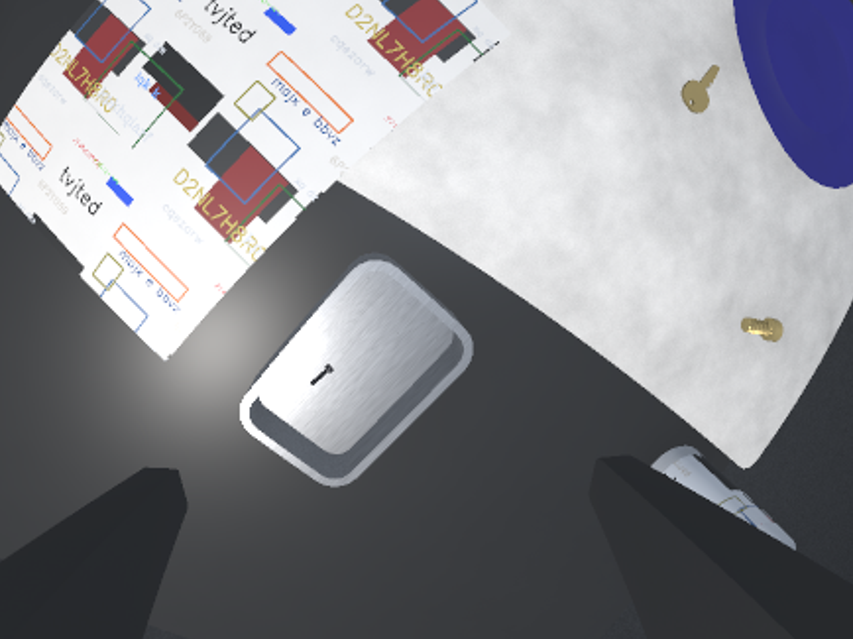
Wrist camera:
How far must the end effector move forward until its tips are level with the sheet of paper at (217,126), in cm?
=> 19.8 centimetres in the pointing direction.
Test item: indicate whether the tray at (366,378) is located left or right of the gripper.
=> For the tray at (366,378), it's left.
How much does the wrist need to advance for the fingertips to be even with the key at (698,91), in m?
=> The key at (698,91): 0.209 metres.
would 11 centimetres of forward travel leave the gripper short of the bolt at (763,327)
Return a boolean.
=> True
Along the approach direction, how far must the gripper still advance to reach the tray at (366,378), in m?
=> It's 0.199 metres.
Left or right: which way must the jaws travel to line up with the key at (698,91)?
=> From what I can see, right.
